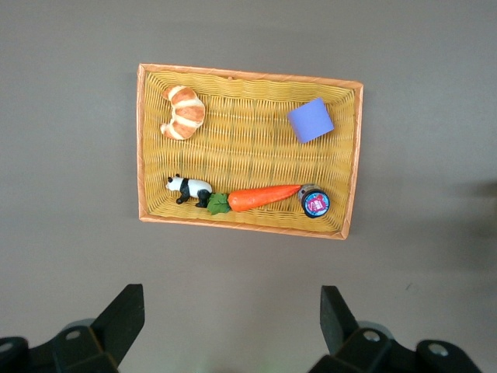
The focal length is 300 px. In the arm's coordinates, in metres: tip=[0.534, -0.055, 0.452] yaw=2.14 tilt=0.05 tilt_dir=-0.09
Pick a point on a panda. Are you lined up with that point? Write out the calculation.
Panda: pixel (199, 189)
Where the gripper would land: (252, 194)
Offset right in the picture ≈ -0.102 m
Offset up in the picture ≈ 0.011 m
Picture right, in the arm's axes = (cos(yaw), sin(yaw)) = (cos(2.14), sin(2.14)) = (-0.539, 0.842)
Picture up, in the arm's axes = (-sin(yaw), cos(yaw)) = (-0.842, -0.539)
Move = offset right × picture right + offset up × picture up = -0.102 × (-0.539, 0.842) + 0.011 × (-0.842, -0.539) = (0.046, -0.092) m
Goal = tip + move = (0.534, -0.055) + (0.046, -0.092) = (0.580, -0.147) m
Distance to move = √(0.046² + (-0.092)²) = 0.103 m
Lined up (within 0.02 m)? 0.103 ≥ 0.02, so no
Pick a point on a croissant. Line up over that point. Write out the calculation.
Croissant: pixel (189, 109)
Where the gripper would land: (252, 194)
Offset right in the picture ≈ -0.108 m
Offset up in the picture ≈ 0.161 m
Picture right, in the arm's axes = (cos(yaw), sin(yaw)) = (cos(2.14), sin(2.14)) = (-0.539, 0.842)
Picture up, in the arm's axes = (-sin(yaw), cos(yaw)) = (-0.842, -0.539)
Move = offset right × picture right + offset up × picture up = -0.108 × (-0.539, 0.842) + 0.161 × (-0.842, -0.539) = (-0.077, -0.178) m
Goal = tip + move = (0.534, -0.055) + (-0.077, -0.178) = (0.457, -0.233) m
Distance to move = √((-0.077)² + (-0.178)²) = 0.194 m
Lined up before moving (within 0.02 m)? 0.194 ≥ 0.02, so no
